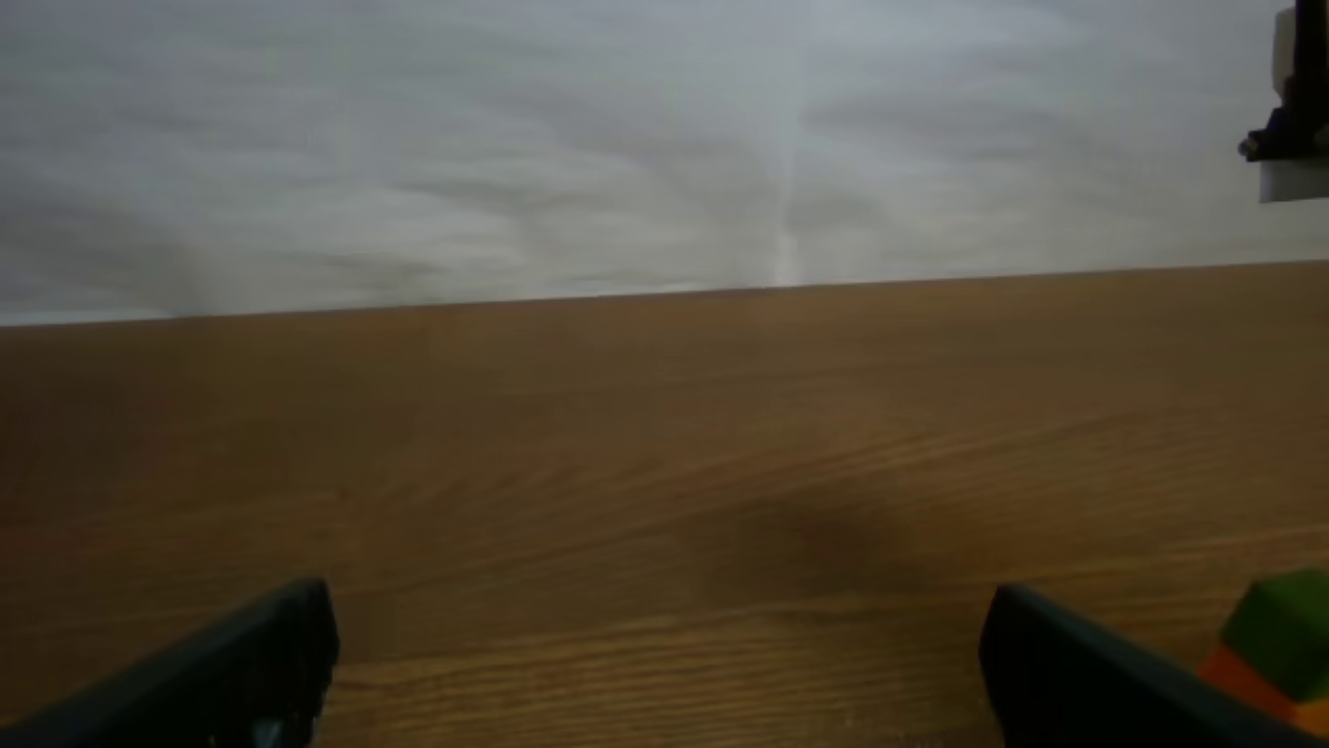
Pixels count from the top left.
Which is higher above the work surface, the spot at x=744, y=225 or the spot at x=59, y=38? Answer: the spot at x=59, y=38
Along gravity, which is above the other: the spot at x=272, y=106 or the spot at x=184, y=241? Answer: the spot at x=272, y=106
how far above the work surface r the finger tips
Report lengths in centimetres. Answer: 17.8 centimeters
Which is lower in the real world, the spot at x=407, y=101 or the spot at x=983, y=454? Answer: the spot at x=983, y=454
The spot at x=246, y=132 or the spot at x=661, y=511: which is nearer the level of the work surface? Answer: the spot at x=661, y=511
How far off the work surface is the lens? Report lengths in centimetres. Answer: 25.8 centimeters
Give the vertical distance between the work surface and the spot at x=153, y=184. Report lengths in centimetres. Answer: 11.5 centimeters
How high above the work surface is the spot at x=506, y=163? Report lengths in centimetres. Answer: 12.5 centimeters
